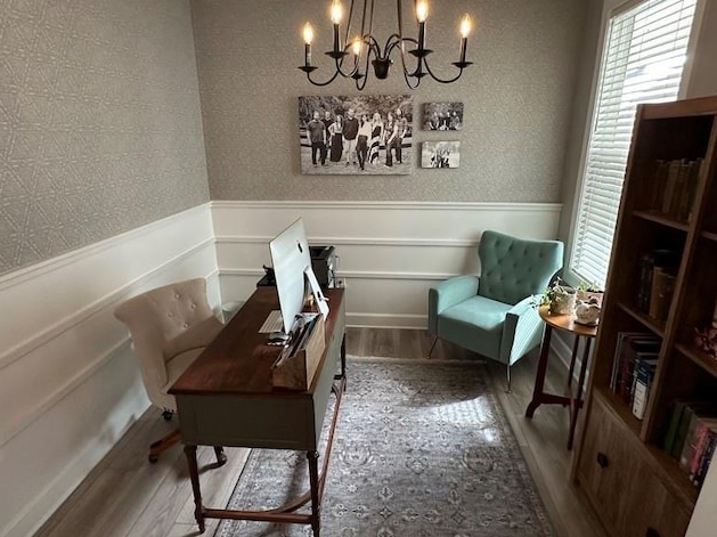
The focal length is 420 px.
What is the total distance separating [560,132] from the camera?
127 inches

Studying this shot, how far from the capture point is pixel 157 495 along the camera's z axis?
2050mm

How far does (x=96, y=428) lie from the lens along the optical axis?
7.39 ft

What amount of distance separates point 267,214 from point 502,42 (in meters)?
2.25

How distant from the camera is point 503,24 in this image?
304 centimetres

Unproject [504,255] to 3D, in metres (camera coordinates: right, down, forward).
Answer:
(1.15, -0.10, 3.31)

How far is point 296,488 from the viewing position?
2.09 meters

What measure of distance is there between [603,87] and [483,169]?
3.08ft

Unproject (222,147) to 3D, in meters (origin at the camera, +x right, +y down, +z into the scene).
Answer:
(-1.12, -1.00, 3.46)

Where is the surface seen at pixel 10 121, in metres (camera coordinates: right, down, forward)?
(-1.40, -0.59, 1.69)

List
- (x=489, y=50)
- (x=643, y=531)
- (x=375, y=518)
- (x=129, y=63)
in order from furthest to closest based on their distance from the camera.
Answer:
(x=489, y=50) → (x=129, y=63) → (x=375, y=518) → (x=643, y=531)

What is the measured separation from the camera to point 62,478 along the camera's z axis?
79.4 inches

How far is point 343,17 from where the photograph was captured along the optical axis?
3.13 m

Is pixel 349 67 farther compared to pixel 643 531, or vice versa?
pixel 349 67

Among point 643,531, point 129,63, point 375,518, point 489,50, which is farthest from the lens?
point 489,50

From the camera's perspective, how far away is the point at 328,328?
2.03 m

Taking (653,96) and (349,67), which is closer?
(653,96)

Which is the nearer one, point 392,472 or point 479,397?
point 392,472

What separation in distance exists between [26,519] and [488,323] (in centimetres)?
266

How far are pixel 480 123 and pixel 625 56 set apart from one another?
99 cm

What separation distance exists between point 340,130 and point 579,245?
2.00m

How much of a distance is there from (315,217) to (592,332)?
7.38ft

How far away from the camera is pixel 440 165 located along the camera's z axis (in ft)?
11.0
